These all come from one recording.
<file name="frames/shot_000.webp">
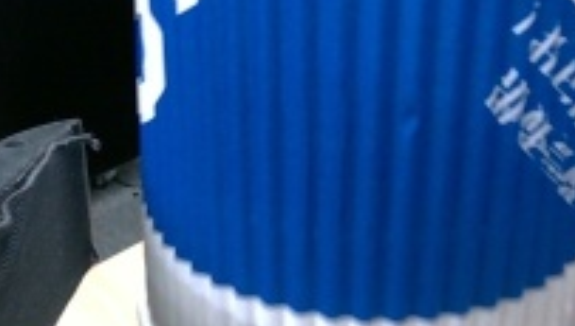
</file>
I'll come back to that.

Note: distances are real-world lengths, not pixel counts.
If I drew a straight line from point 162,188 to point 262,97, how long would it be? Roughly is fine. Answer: about 2 centimeters
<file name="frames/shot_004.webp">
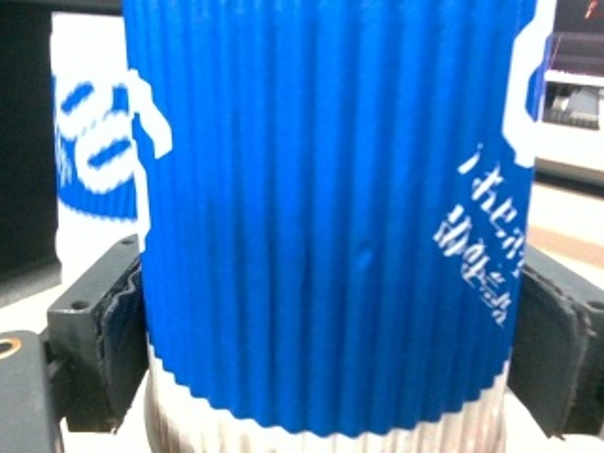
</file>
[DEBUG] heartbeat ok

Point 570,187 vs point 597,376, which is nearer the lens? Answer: point 597,376
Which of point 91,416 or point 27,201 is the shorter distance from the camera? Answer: point 91,416
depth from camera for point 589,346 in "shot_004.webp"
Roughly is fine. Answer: about 7 centimeters
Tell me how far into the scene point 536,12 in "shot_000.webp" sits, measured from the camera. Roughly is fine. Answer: about 6 centimeters
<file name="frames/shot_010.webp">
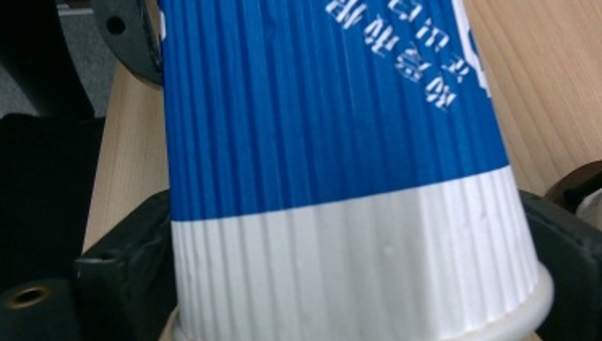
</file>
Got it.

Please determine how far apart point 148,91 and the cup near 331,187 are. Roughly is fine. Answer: about 20 centimeters
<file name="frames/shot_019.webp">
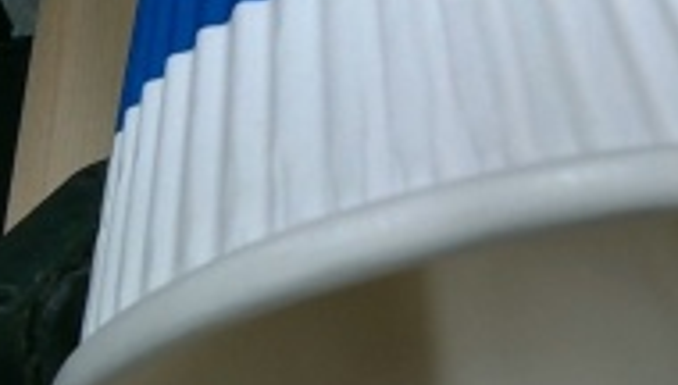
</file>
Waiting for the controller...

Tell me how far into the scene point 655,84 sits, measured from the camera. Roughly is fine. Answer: about 4 centimeters
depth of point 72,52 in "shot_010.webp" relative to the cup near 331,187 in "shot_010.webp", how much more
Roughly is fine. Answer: about 106 centimeters
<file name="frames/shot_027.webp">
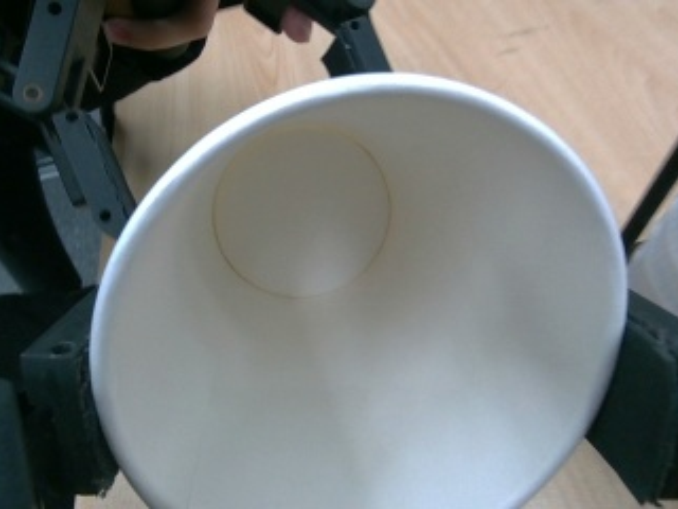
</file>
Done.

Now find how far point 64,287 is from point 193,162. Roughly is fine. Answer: about 51 centimeters
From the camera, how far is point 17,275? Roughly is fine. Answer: about 45 centimeters
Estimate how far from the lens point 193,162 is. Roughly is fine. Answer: about 5 centimeters
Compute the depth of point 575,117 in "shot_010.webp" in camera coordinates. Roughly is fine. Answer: about 20 centimeters
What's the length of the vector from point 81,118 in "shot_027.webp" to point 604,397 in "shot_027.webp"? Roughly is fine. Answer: about 13 centimeters
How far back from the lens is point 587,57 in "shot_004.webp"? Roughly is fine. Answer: about 154 centimeters
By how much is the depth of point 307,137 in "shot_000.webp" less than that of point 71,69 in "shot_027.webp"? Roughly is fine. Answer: 6 centimeters
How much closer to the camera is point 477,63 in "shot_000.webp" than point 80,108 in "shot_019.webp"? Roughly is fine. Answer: 15 centimeters
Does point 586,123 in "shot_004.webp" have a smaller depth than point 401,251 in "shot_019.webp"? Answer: no
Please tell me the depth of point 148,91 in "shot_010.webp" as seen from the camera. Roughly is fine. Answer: about 22 centimeters
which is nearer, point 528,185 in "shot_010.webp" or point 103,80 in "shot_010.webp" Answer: point 528,185 in "shot_010.webp"
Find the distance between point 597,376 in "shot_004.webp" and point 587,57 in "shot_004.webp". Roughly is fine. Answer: about 189 centimeters
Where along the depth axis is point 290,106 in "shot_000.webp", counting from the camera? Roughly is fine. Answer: about 7 centimeters
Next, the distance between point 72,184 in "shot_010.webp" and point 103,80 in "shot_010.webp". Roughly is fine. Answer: about 98 centimeters
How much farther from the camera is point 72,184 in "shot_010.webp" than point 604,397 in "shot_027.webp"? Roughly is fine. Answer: 15 centimeters
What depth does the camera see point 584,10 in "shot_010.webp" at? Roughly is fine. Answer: about 25 centimeters
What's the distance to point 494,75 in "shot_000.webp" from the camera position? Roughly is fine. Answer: about 7 centimeters
